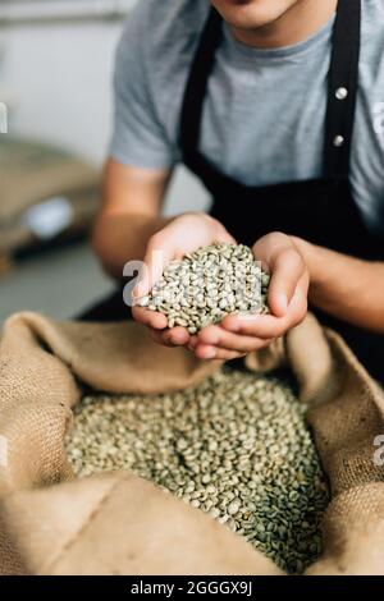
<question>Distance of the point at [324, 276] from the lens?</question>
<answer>1.29 m, roughly.</answer>
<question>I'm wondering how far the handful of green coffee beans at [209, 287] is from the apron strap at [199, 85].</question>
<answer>~0.34 m</answer>
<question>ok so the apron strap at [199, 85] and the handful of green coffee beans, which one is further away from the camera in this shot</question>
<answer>That's the apron strap.</answer>
